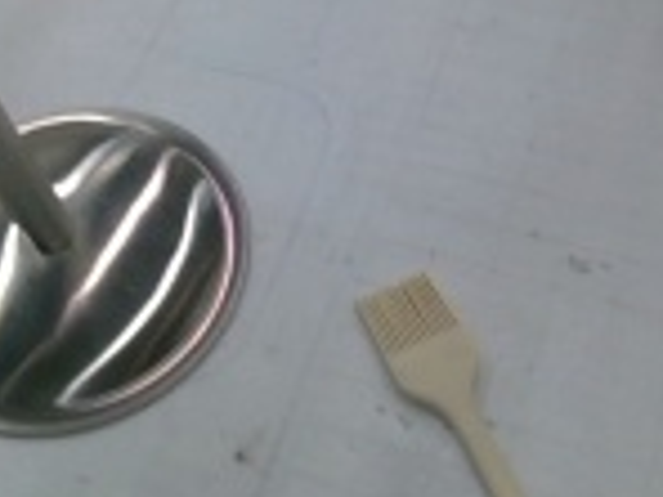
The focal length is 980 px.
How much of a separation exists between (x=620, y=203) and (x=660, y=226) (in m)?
0.02

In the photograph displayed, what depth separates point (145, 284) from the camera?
0.38 meters

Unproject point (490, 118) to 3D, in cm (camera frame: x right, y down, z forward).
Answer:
(6.7, -5.6, 41.1)

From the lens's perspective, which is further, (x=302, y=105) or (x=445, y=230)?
(x=302, y=105)

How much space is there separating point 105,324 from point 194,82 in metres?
0.12

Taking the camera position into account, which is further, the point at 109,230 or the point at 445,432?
the point at 109,230

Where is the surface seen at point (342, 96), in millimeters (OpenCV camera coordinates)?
(5, -67, 424)

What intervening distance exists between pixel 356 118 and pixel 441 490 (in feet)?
0.53

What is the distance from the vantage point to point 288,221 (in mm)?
394

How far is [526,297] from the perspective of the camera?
0.37 metres

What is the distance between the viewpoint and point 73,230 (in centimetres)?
38.1

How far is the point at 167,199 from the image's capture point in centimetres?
39.6

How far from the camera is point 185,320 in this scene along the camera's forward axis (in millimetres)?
370

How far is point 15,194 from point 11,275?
51 millimetres

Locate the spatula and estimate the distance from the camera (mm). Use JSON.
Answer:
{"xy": [508, 481], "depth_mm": 335}

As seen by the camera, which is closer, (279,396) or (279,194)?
(279,396)

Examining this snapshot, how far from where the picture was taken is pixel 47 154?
1.350ft

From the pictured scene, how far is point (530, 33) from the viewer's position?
17.04 inches
